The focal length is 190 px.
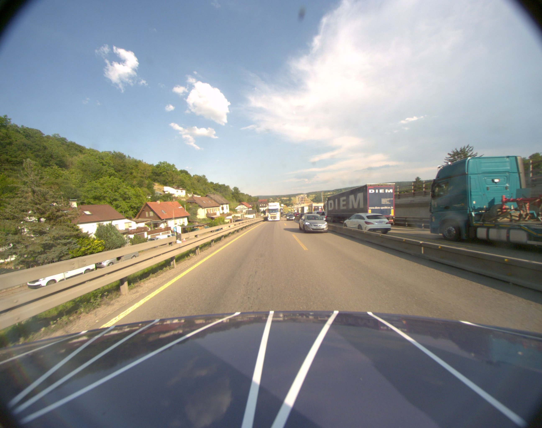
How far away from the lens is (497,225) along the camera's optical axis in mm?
7290

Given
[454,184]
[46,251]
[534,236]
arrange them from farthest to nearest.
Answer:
[46,251], [454,184], [534,236]

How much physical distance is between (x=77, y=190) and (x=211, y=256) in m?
53.1

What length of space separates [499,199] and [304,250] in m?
8.55

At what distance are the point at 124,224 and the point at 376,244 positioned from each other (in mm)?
45620

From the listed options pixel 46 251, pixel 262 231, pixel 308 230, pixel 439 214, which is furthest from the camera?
pixel 46 251

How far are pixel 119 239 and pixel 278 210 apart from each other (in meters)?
28.7

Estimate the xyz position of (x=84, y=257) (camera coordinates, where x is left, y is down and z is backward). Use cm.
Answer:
(2221, 489, -2255)

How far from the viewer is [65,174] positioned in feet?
156

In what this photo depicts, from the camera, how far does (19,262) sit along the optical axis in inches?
793

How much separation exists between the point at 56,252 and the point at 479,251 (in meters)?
34.5

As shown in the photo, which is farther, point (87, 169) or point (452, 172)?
point (87, 169)

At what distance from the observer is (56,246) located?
21298mm

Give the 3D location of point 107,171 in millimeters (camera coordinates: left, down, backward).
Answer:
(58412, -15879, -67408)

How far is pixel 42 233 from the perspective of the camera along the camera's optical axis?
21287 mm

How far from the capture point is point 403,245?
6829 millimetres

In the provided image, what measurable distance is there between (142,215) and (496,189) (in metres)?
59.5

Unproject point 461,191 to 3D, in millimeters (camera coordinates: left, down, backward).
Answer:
(-8446, -1093, -8484)

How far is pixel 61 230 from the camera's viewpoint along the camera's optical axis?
2190 cm

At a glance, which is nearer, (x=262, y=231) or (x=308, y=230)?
(x=308, y=230)

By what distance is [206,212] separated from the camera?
6488cm

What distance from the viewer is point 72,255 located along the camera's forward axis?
22321mm

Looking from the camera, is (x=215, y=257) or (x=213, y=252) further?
(x=213, y=252)
